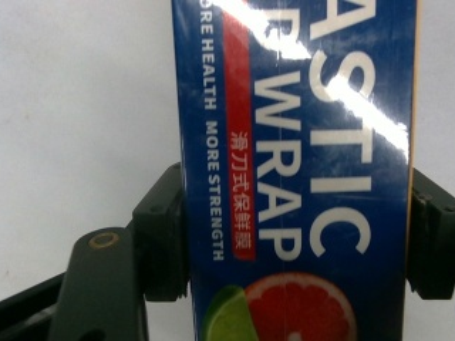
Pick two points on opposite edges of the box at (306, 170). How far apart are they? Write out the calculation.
Real span ≈ 4.4 cm
Opposite edges: (184, 170), (410, 170)
Span in the image = 410 - 184 = 226 px
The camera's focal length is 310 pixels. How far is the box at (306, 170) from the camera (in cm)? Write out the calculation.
Distance = focal length × real span / span in the image = 310 × 4.4 / 226 = 6.0 cm
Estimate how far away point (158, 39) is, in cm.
11.1
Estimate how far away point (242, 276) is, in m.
0.063
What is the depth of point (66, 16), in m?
0.109
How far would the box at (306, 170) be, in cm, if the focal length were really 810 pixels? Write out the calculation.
Distance = focal length × real span / span in the image = 810 × 4.4 / 226 = 15.8 cm
